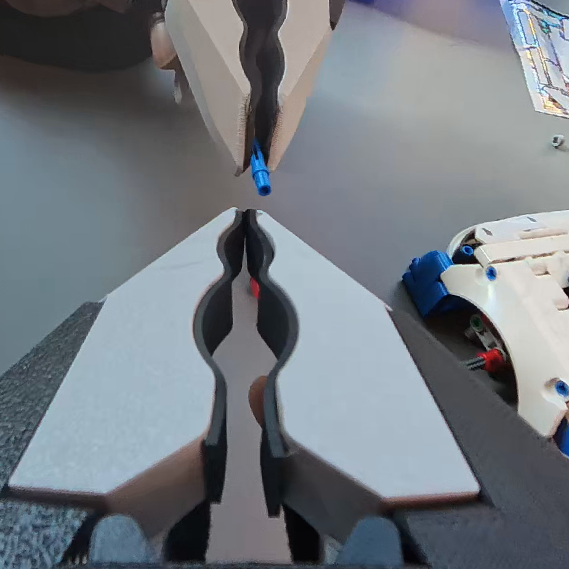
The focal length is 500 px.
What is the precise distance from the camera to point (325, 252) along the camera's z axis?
24.8 cm

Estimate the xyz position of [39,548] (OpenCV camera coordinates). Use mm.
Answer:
(-29, 31, 58)

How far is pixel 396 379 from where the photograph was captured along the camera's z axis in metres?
0.08

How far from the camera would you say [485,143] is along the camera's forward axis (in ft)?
1.07

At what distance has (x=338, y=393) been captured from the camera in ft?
0.26

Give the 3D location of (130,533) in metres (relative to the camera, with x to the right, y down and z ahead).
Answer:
(-0.018, 0.029, 0.059)

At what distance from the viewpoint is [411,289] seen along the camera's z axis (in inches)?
9.47

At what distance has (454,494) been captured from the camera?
0.07 m

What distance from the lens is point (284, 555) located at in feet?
0.57

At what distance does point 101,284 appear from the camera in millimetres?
210

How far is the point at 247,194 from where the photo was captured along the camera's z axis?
25.7 centimetres
